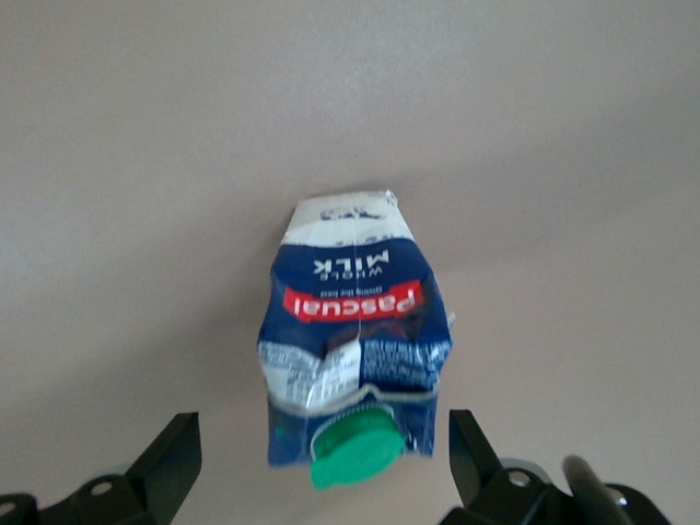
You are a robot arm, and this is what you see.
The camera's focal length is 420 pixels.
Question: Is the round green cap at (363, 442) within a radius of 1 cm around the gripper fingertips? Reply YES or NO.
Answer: NO.

